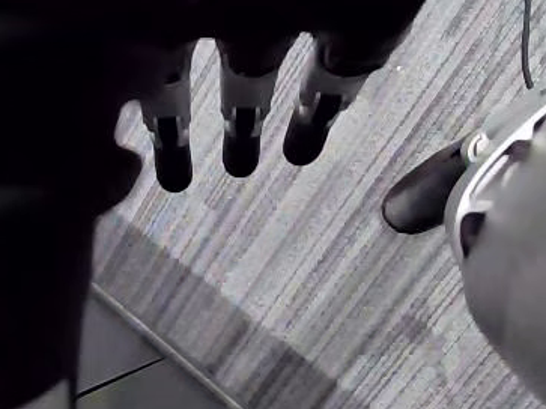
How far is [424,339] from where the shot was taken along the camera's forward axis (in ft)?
1.931

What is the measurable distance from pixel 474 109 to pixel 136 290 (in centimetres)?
50.9

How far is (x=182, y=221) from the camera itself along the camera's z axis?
2.221 ft

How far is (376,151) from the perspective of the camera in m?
0.625

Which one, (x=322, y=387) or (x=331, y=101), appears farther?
(x=322, y=387)

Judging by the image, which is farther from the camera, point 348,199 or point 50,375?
point 348,199

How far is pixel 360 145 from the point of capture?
0.630 m

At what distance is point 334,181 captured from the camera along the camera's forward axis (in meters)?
0.634

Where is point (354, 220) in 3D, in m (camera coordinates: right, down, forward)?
(0.101, 0.022, 0.623)

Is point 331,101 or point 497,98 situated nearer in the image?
point 331,101

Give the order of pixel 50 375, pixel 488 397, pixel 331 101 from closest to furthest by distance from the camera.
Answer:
pixel 50 375, pixel 331 101, pixel 488 397

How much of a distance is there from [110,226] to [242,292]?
0.243m

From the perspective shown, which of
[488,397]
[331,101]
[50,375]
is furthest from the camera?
[488,397]

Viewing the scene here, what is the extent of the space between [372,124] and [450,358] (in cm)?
30.4

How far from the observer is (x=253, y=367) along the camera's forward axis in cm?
62.9

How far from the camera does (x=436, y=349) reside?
58.4 cm

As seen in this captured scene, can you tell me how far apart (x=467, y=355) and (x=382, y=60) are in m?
0.534

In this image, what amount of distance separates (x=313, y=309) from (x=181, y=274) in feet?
0.657

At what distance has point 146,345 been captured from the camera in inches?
14.81

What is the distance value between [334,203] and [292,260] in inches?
3.67

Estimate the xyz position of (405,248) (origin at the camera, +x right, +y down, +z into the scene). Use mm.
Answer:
(160, 57, 605)

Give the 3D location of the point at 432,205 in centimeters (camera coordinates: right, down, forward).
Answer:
(18.0, 0.4, 57.6)

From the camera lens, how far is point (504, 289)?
149 millimetres
